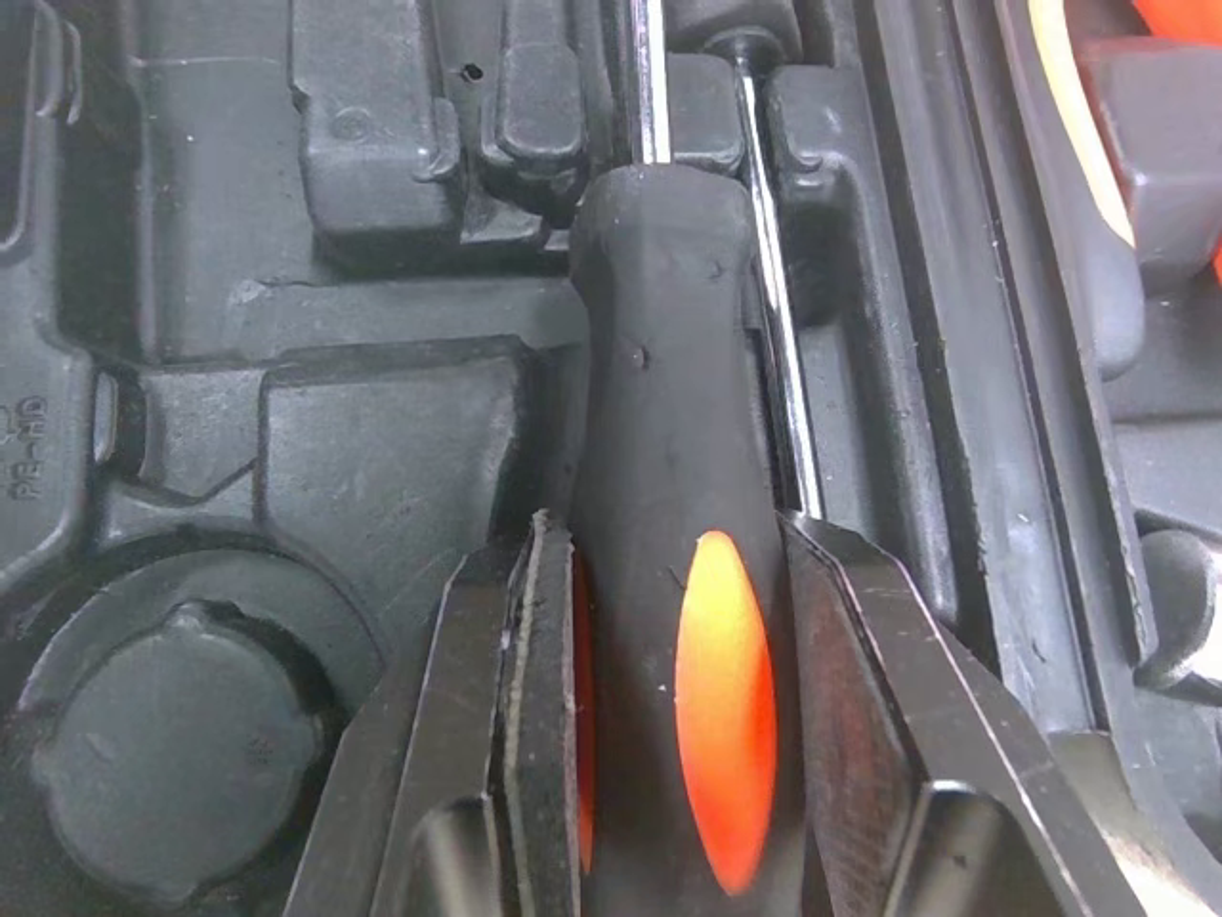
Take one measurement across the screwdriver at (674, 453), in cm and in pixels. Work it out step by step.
Physical size ≈ 2.0 cm
Edges: (583, 459), (756, 449)
Apparent size = √((756 − 583)² + (459 − 449)²) = 173 px
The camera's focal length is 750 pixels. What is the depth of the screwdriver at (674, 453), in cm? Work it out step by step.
Distance = focal length × physical size ÷ apparent size = 750 × 2.0 ÷ 173 = 8.7 cm
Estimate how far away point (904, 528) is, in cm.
10.2
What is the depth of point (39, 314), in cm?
10.1
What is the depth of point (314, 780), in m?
0.094
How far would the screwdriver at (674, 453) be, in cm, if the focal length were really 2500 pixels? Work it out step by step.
Distance = focal length × physical size ÷ apparent size = 2500 × 2.0 ÷ 173 = 28.9 cm
